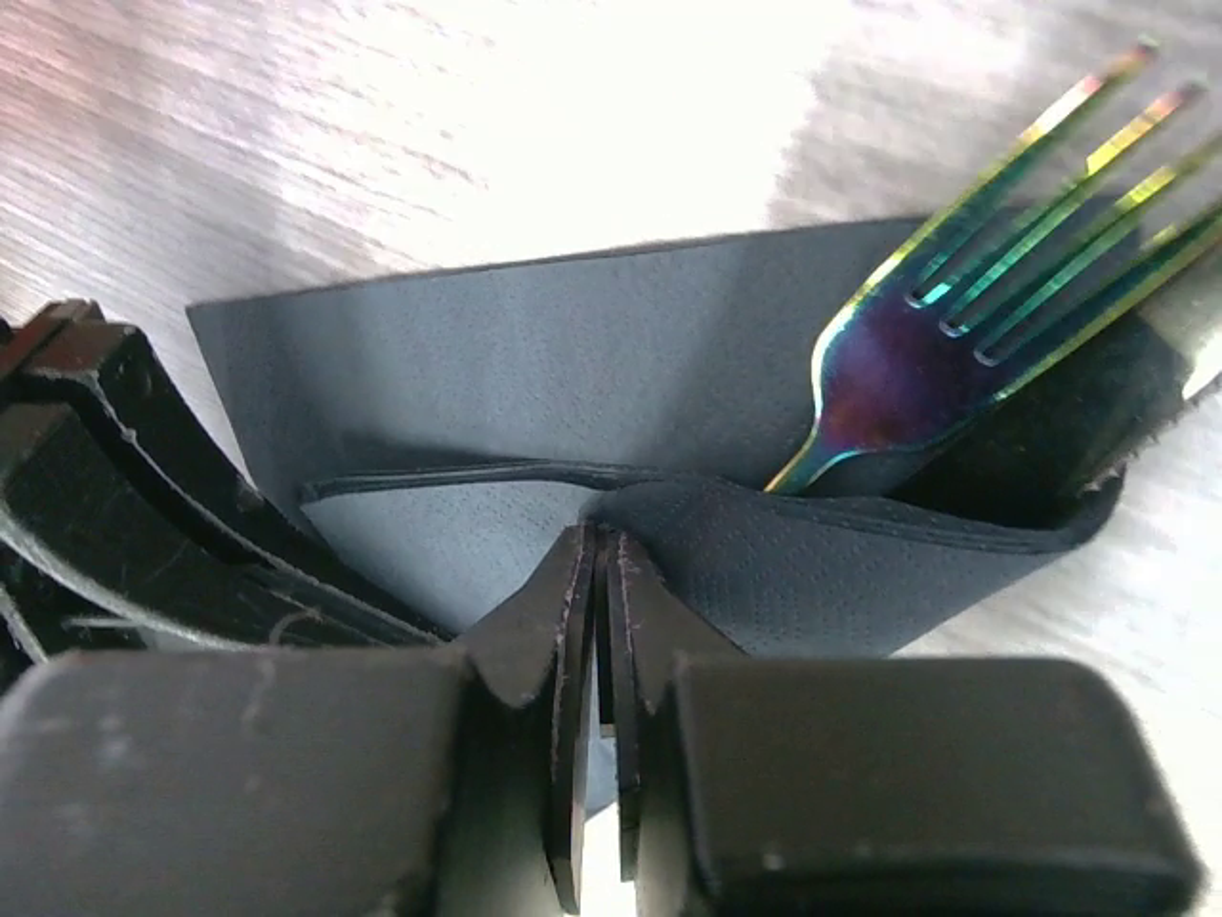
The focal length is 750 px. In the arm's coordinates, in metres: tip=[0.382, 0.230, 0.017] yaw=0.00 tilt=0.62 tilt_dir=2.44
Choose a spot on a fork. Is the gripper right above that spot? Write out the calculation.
Fork: pixel (936, 342)
Where the gripper would land: (612, 535)
Offset right in the picture ≈ 0.053 m
Offset up in the picture ≈ 0.053 m
Picture right, in the arm's axes = (cos(yaw), sin(yaw)) = (cos(0.00), sin(0.00)) = (1.000, 0.000)
Picture up, in the arm's axes = (-sin(yaw), cos(yaw)) = (0.000, 1.000)
Move = offset right · picture right + offset up · picture up = 0.053 · (1.000, 0.000) + 0.053 · (0.000, 1.000) = (0.053, 0.053) m
New position = tip + move = (0.382, 0.230) + (0.053, 0.053) = (0.435, 0.283) m
Distance to move = √(0.053² + 0.053²) = 0.075 m
Lined up (within 0.02 m)? 0.075 ≥ 0.02, so no
